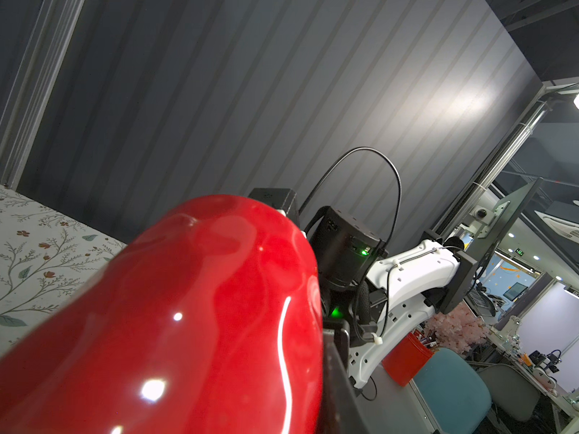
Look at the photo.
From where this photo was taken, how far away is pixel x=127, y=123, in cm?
58.0 centimeters
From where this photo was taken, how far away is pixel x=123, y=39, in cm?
53.1 centimeters
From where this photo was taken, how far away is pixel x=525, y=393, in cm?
146.0 centimeters
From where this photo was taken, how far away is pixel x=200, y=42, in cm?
53.8 centimeters
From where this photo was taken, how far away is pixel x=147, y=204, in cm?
64.2 centimeters
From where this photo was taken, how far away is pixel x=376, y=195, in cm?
68.2 centimeters
